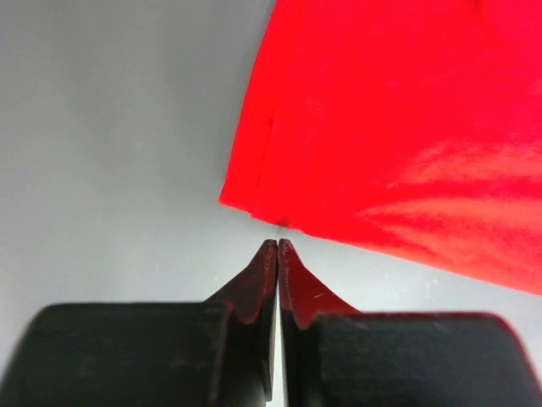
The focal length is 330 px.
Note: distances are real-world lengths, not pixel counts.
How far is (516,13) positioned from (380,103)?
4.7 centimetres

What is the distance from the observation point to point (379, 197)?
144mm

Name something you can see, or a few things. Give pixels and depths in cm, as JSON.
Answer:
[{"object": "shirt", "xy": [406, 110], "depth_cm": 12.2}]

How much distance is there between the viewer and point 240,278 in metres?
0.097

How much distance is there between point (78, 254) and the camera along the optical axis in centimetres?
17.2

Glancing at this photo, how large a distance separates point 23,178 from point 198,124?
0.086m

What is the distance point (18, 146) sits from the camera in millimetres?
137

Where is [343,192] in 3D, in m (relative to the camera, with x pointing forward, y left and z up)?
(0.143, -0.029, 0.005)

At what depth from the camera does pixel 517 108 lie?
120mm

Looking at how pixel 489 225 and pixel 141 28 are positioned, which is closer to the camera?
pixel 141 28

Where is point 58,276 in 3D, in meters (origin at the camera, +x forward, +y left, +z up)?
(0.182, 0.121, -0.040)

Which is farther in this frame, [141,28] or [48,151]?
[48,151]

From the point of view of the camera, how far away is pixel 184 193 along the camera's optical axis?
0.149 m

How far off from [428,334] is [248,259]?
143 mm

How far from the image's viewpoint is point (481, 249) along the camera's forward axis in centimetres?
16.1

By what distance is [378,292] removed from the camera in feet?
0.596

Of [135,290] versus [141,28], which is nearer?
[141,28]

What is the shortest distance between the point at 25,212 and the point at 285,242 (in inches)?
4.96
